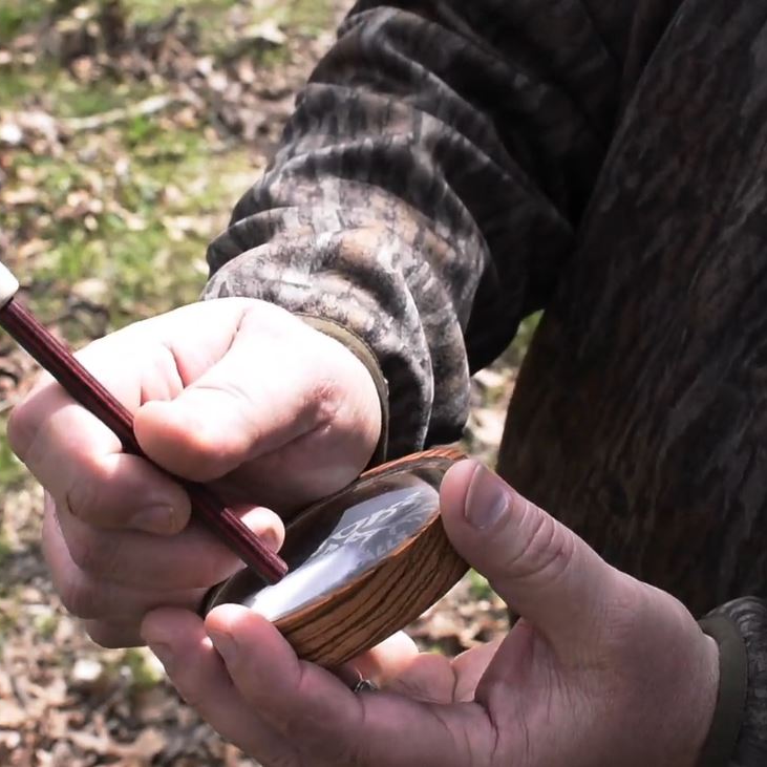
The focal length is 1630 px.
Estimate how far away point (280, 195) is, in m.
0.63
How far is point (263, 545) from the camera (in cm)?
53.1
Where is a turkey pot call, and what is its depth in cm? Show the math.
Location: (359, 562)
Endpoints: (279, 627), (462, 456)
Size in pixels = √((462 - 279)² + (627 - 456)²) = 250 px
Actual size ≈ 8.0 cm
Depth = focal length × actual size / size in pixels = 1630 × 8.0 / 250 = 52.2 cm
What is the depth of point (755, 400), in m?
0.58
